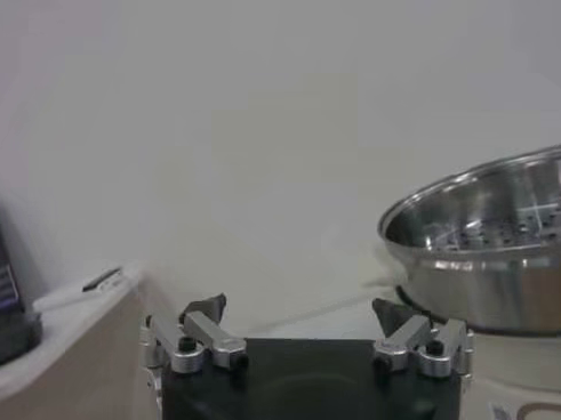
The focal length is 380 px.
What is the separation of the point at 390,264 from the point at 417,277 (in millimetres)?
37

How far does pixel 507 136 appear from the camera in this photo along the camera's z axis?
639 millimetres

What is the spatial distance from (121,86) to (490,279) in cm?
68.7

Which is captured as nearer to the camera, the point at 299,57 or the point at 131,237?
the point at 299,57

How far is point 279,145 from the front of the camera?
0.699 metres

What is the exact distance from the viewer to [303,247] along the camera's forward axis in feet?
2.398

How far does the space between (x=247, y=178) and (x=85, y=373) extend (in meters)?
0.435

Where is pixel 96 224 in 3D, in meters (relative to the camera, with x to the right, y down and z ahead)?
(-0.374, 0.029, 0.767)

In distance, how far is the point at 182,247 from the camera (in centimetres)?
75.7

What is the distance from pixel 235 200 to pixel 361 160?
24.9 cm

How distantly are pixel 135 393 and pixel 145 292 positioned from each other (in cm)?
22.7

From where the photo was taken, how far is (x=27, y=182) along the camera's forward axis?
76.6 centimetres

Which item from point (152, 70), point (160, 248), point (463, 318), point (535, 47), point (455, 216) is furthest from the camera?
point (160, 248)

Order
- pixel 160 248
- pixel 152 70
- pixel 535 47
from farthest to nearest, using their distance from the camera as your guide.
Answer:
pixel 160 248 → pixel 152 70 → pixel 535 47

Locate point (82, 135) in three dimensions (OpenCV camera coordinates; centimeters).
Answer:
(-38.5, -14.6, 73.6)

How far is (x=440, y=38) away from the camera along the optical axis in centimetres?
61.9

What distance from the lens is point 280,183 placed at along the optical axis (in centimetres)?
71.3

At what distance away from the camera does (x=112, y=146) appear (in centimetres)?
73.4

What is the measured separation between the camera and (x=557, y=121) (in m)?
0.622

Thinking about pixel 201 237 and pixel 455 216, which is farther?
pixel 201 237

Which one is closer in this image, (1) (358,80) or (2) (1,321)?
(1) (358,80)

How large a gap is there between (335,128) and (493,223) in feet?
1.035

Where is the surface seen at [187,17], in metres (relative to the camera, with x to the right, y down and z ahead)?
(-0.164, -0.341, 0.667)
